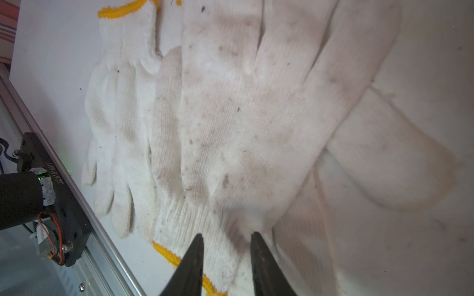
(1) Please tell me how far I should go up or down in the tool frame to center on the top glove @ <243, 115>. A rough figure will do.
Solution: 6 cm up in the wrist view.
(2) How far ahead of the fingertips, along the gripper's axis, is the top glove @ <243, 115>? A rough figure will do.
Solution: Roughly 4 cm.
